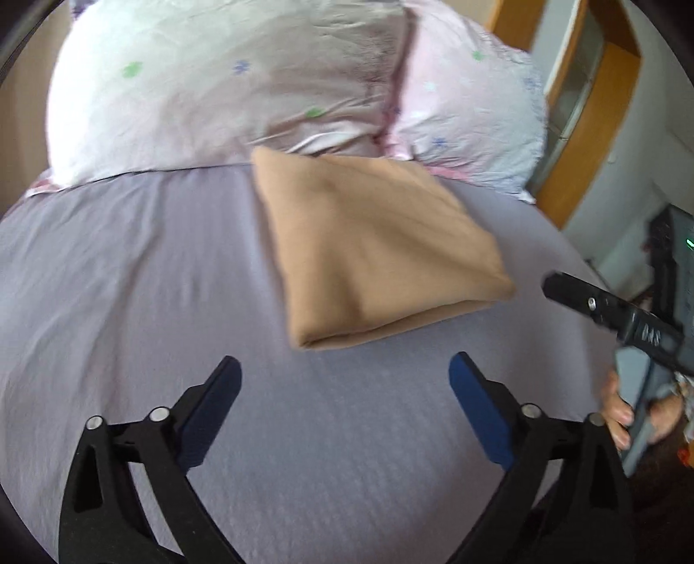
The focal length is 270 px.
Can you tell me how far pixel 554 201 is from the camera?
1.370m

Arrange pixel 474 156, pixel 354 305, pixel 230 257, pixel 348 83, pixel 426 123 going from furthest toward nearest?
pixel 474 156
pixel 426 123
pixel 348 83
pixel 230 257
pixel 354 305

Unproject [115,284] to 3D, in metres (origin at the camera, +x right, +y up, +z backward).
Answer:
(-0.168, -0.001, -0.142)

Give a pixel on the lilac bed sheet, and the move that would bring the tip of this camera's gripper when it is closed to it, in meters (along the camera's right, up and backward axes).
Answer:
[129,282], offset (-0.157, 0.035, -0.017)

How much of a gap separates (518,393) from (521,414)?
0.476 ft

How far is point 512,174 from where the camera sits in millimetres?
493

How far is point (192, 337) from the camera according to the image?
0.138 metres

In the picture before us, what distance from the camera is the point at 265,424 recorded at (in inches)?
4.66

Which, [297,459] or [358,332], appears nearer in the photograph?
[297,459]

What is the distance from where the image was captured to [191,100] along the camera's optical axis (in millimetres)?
206

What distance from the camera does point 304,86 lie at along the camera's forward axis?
0.265 meters

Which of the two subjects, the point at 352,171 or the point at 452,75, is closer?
the point at 352,171

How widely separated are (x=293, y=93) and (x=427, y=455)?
1.232 feet

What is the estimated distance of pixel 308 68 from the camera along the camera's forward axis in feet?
0.826

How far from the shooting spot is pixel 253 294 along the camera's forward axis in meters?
0.172

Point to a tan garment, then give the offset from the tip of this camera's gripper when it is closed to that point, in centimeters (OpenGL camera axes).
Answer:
(369, 251), offset (1.5, 5.4, -3.5)

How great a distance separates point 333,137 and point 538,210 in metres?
0.623

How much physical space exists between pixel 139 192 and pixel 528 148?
2.293 ft

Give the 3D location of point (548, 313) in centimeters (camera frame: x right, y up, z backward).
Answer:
(25.7, -3.9, -26.6)
